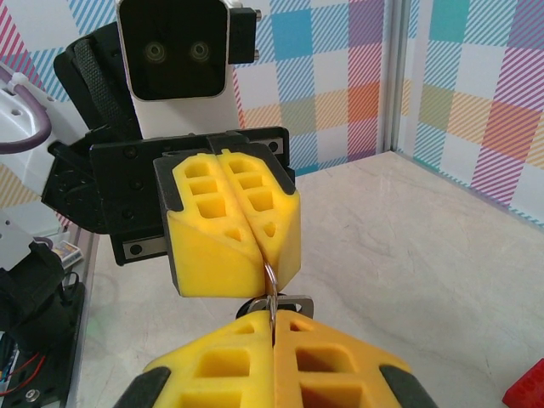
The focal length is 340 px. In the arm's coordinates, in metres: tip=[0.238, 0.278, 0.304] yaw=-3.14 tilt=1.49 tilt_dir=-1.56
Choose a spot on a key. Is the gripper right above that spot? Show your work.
Key: at (269, 279)
Spot straight below the gripper: below the picture
Error right in the picture ≈ 0.000 m
Error up in the picture ≈ 0.015 m
Picture right, in the arm's axes = (cos(yaw), sin(yaw)) = (cos(-3.14), sin(-3.14)) = (-1.000, -0.002)
Picture up, in the arm's axes = (-sin(yaw), cos(yaw)) = (0.002, -1.000)
Move = error right × picture right + error up × picture up = 0.000 × (-1.000, -0.002) + 0.015 × (0.002, -1.000) = (0.000, -0.015) m
New position = tip + move = (0.238, 0.278) + (0.000, -0.015) = (0.238, 0.263) m
Length of the move = √(0.000² + (-0.015)²) = 0.015 m
Lined up (within 0.02 m)? 0.015 < 0.02, so yes
